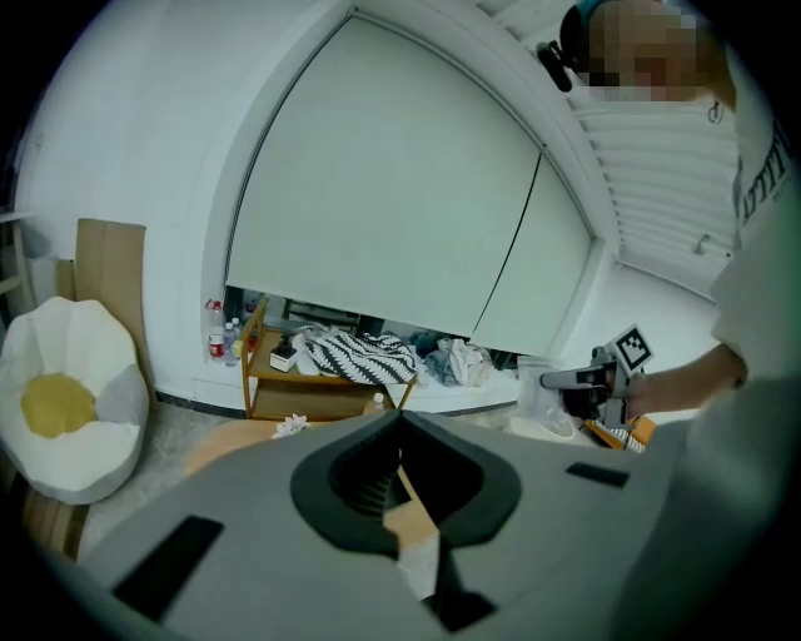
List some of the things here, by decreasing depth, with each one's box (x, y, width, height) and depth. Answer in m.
1. crumpled clothing: [407, 331, 41, 28], 1.739 m
2. white roller blind: [472, 158, 119, 198], 1.719 m
3. crumpled clothing: [427, 338, 66, 49], 1.441 m
4. plastic bottle: [224, 322, 14, 45], 0.731 m
5. wooden shelf cart: [239, 297, 155, 125], 0.705 m
6. black and white striped cloth: [304, 333, 113, 51], 0.691 m
7. plastic bottle: [363, 393, 21, 21], 0.633 m
8. white flower: [272, 413, 38, 26], 0.483 m

